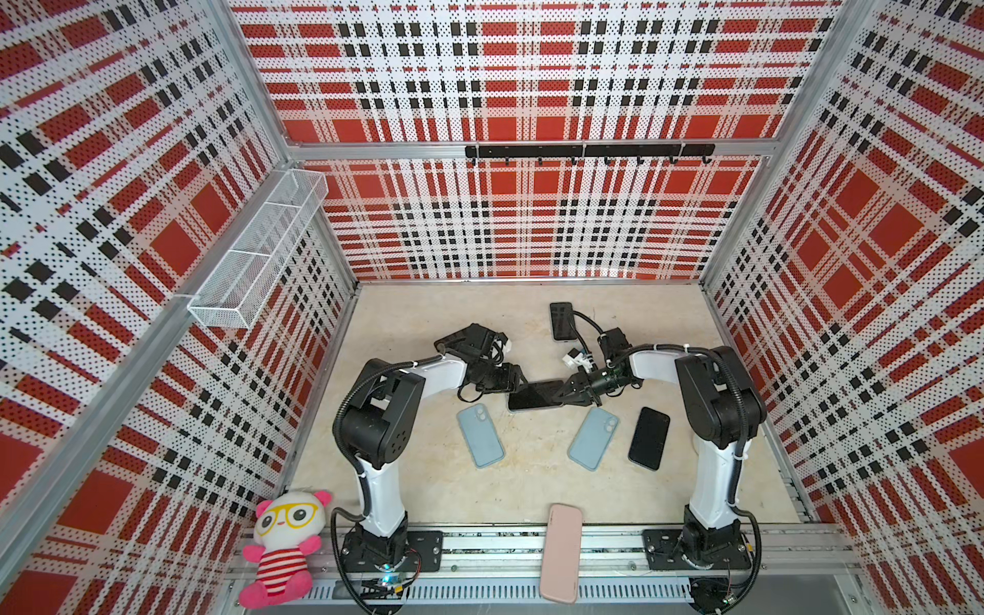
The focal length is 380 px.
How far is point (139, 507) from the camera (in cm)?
56.8
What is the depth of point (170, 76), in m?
0.626
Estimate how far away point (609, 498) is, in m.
0.821
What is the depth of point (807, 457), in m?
0.862
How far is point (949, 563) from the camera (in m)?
0.581
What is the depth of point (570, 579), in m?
0.695
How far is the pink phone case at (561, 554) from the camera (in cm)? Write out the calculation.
True size ≈ 7.6 cm
Edge pixels: (541, 552), (581, 555)
Size in pixels = √((581 - 541)² + (555 - 552)²) = 40 px
Depth = focal length × true size / size in pixels = 380 × 7.6 / 40 = 72.2 cm
